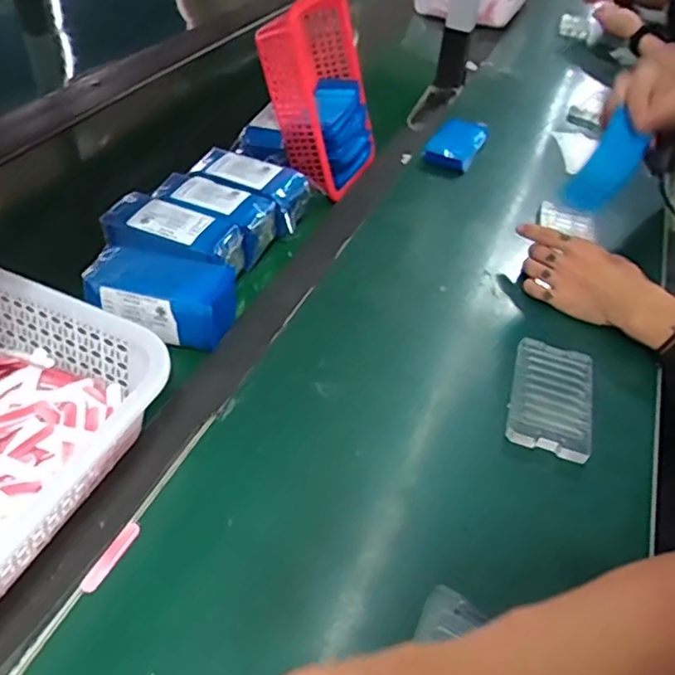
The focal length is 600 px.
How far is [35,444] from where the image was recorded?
1.413ft

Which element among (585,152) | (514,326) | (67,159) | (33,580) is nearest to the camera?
(33,580)

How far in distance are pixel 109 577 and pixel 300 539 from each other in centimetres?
12.9

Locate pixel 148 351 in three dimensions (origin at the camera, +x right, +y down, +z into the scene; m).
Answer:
(-0.139, 0.010, 0.437)

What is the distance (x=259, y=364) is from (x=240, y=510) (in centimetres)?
14.3

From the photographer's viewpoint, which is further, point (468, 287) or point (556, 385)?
point (468, 287)

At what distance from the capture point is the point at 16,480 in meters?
0.414

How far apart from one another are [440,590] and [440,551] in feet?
0.114

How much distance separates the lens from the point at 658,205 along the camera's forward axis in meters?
0.845

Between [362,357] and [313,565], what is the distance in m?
0.205

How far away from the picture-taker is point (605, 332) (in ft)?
2.034

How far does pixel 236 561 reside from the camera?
16.03 inches

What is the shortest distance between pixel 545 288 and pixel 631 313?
3.46 inches

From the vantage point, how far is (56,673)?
34.8 centimetres

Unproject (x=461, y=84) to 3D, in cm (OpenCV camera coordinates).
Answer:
(22.1, -45.1, 106.0)

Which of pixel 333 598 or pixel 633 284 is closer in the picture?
pixel 333 598

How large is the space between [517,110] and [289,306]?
2.391ft

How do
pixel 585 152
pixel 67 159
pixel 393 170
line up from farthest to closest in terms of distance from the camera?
1. pixel 67 159
2. pixel 585 152
3. pixel 393 170

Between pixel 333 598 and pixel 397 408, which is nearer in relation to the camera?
pixel 333 598

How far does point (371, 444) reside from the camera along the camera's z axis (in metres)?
0.487

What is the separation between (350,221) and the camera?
71.7 centimetres

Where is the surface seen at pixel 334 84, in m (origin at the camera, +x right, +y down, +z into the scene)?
(-0.004, -0.333, 0.786)

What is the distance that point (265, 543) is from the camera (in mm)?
420
